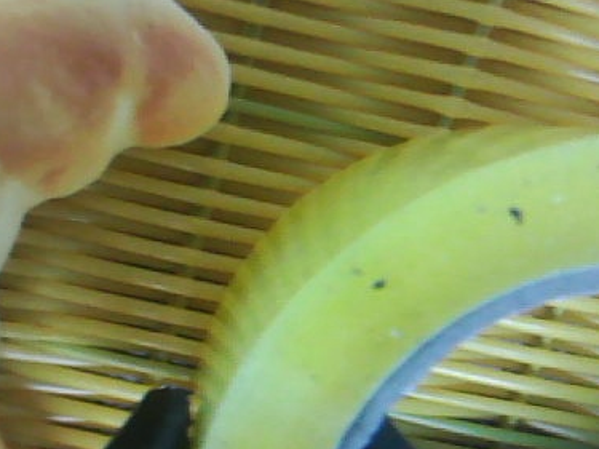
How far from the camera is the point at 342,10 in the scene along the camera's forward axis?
0.136 m

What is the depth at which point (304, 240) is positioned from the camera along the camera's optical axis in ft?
0.347

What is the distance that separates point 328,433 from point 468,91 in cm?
7.5

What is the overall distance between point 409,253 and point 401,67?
0.200 feet

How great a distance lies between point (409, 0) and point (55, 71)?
0.205 ft

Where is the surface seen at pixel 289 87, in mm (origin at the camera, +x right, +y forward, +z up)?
(-2, 137, 24)

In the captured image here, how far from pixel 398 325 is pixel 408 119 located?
0.061 meters

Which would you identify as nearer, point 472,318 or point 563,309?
point 472,318

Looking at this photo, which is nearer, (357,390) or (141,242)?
(357,390)

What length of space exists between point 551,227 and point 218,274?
0.069 meters

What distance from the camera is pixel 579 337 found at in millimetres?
152

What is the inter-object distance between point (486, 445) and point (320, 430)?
7.4cm

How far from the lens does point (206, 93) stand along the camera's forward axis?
0.127 m

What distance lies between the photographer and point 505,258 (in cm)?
8.7

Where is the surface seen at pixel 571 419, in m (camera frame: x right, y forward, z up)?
(0.052, 0.154, -0.038)

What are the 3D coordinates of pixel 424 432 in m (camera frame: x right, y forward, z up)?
(0.024, 0.150, -0.040)

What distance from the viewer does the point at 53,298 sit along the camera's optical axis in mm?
137

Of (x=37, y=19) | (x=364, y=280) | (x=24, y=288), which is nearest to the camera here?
(x=364, y=280)

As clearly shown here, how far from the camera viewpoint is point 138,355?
0.466 ft

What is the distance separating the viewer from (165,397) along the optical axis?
10.7cm

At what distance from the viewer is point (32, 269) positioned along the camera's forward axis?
13.6cm

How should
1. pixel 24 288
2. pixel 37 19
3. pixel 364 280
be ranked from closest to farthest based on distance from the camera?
pixel 364 280, pixel 37 19, pixel 24 288

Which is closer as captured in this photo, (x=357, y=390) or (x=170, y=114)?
(x=357, y=390)
